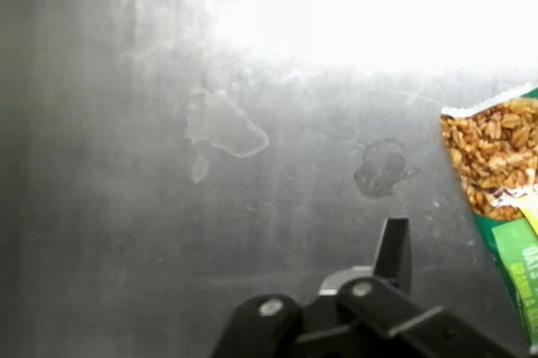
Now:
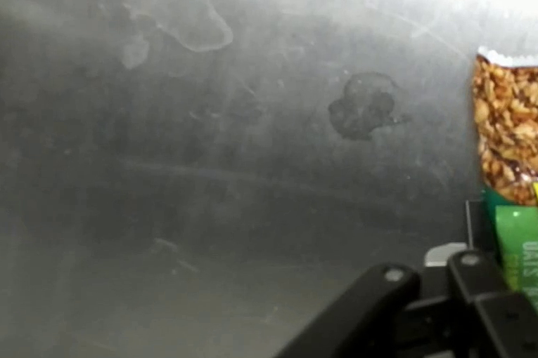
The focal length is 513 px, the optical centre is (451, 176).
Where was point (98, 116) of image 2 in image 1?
[180, 226]
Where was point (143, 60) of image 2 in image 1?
[206, 173]
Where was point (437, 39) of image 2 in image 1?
[426, 100]
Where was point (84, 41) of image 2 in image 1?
[161, 170]
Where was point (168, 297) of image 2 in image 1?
out of view
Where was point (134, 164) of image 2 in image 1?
[212, 258]
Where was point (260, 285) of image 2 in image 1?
hidden
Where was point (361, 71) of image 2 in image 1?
[373, 140]
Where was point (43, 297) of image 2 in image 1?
out of view
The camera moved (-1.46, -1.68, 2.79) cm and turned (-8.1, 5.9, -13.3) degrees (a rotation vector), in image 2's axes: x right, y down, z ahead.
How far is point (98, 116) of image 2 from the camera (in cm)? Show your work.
Same point in image 1: (180, 226)
Lens distortion: small
With the camera's turn undone = (180, 226) rotated by (8.1, -5.9, 13.3) degrees = (111, 80)
Parallax in y = 80 - 116 = -36 px
Pixels from centre = 80 - 176 = -96 px
Depth = (focal length * move down - pixels from centre * move ahead) / parallax = (513 * (-1.68) - (-96) * 2.79) / (-36) = (-861.84 - (-267.84)) / (-36) = -594 / (-36) = 16.5 cm
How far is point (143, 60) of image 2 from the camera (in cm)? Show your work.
Same point in image 1: (206, 173)
Lens distortion: small
With the camera's turn undone = (206, 173) rotated by (8.1, -5.9, 13.3) degrees = (149, 31)
Parallax in y = 31 - 60 = -29 px
Pixels from centre = 31 - 176 = -145 px
Depth = (focal length * move down - pixels from centre * move ahead) / parallax = (513 * (-1.68) - (-145) * 2.79) / (-29) = (-861.84 - (-404.55)) / (-29) = -457.29 / (-29) = 15.8 cm
